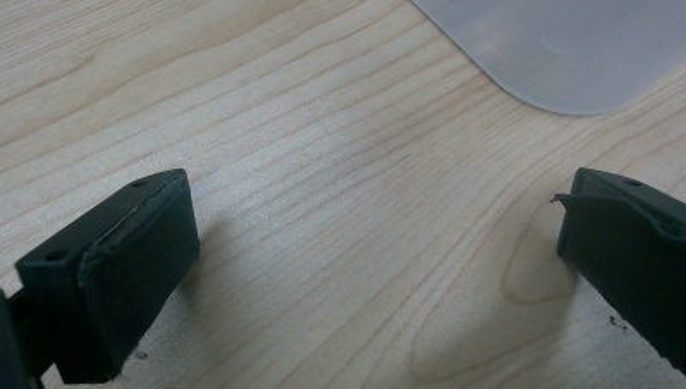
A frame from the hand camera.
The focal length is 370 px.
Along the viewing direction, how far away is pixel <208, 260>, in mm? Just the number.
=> 97
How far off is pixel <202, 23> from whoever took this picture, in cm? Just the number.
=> 12.5
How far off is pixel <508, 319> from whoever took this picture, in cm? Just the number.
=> 9.1
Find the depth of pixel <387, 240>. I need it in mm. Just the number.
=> 99
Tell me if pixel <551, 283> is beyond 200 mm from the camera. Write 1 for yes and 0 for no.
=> 0
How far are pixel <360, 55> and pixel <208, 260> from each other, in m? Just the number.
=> 0.077
